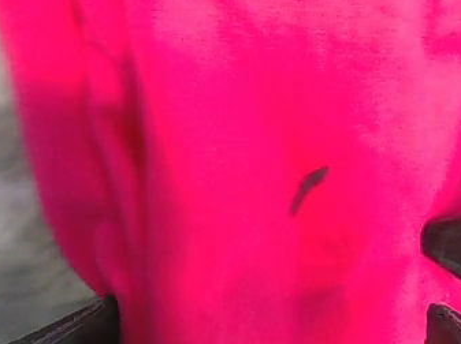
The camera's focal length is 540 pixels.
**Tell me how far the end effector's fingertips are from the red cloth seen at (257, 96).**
about 2.4 in

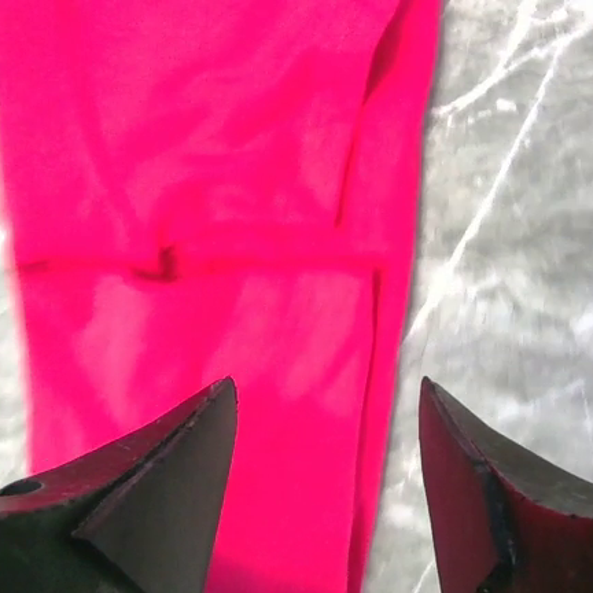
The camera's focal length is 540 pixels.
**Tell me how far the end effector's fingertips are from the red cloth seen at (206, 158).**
about 6.2 in

